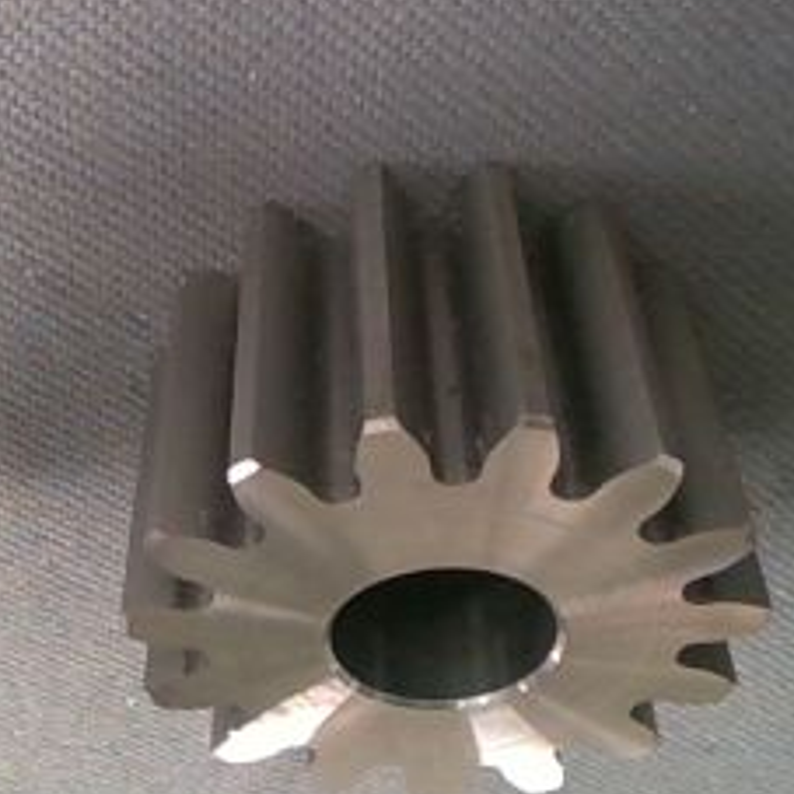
[request] Does a 2 inches opening suffice to grasp the smaller gear across its width?
[reply] Yes
